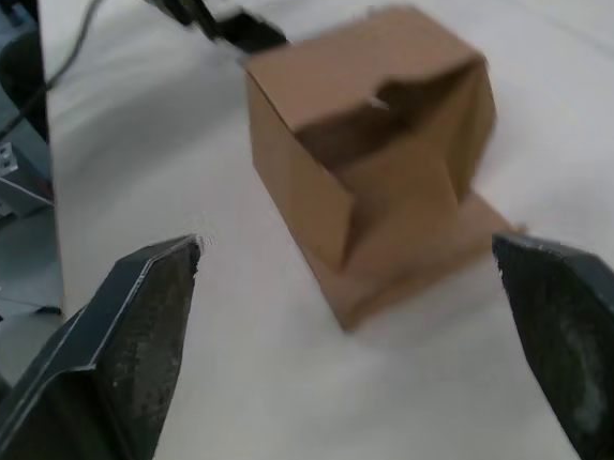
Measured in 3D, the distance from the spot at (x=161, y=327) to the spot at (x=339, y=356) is 4.9 in.
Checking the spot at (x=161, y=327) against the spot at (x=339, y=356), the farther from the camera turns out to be the spot at (x=339, y=356).
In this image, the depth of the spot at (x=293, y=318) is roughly 8.0 in.
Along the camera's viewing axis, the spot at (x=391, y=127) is 10.3 in out.
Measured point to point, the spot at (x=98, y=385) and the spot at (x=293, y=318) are 5.9 in apart.
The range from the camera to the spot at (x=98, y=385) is 2.3 in.
